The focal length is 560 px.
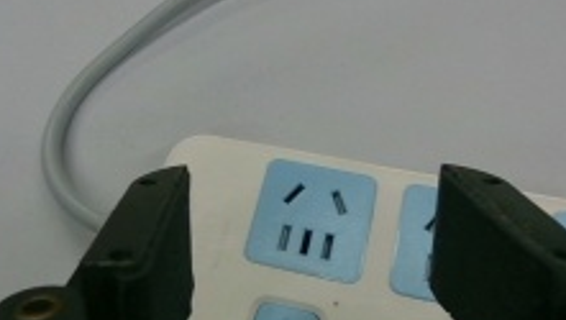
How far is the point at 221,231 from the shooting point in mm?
164

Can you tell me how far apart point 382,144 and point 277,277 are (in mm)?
75

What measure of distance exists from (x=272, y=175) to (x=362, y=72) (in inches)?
2.92

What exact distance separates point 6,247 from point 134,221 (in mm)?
141

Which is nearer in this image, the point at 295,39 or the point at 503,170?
the point at 503,170

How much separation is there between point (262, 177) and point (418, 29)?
0.106 m

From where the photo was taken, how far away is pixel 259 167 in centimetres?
17.4

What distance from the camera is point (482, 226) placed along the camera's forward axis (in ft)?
0.286

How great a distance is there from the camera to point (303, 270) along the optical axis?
157 mm

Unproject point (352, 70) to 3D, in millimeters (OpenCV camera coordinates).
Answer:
(28, -36, 225)

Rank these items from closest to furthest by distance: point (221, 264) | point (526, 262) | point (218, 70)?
point (526, 262) → point (221, 264) → point (218, 70)

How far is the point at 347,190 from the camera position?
6.60 inches

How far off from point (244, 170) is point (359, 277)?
4.8 cm

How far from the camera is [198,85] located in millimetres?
226

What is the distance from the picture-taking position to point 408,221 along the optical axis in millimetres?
162

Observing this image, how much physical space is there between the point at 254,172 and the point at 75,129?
89mm

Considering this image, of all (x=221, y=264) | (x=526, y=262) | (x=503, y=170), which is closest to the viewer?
(x=526, y=262)

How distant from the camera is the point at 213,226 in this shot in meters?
0.165

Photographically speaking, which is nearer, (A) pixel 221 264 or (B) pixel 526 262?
(B) pixel 526 262

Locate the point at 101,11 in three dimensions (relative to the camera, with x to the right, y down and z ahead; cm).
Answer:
(-8.2, -6.7, 24.7)

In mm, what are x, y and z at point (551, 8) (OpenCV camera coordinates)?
(112, -63, 234)

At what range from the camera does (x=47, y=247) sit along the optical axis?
196 millimetres

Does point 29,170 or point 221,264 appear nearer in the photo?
point 221,264
